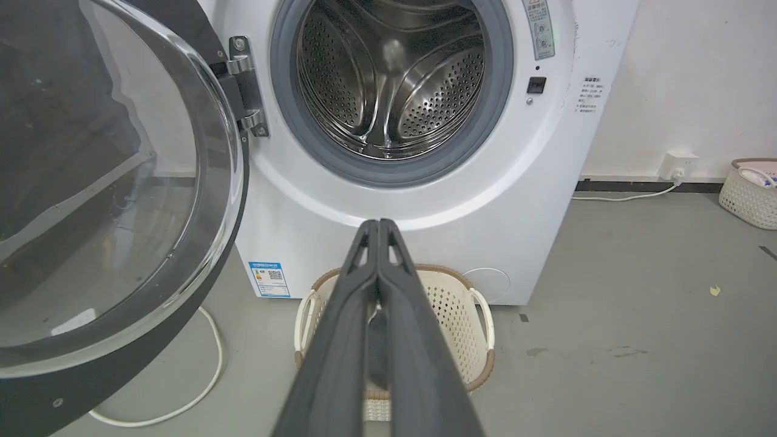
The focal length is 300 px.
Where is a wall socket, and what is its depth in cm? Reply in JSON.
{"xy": [681, 161], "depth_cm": 94.7}
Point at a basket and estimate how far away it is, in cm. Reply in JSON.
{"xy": [451, 295], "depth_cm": 56.8}
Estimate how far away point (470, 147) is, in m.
0.461
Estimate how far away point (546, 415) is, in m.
0.494
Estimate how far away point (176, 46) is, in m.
0.238
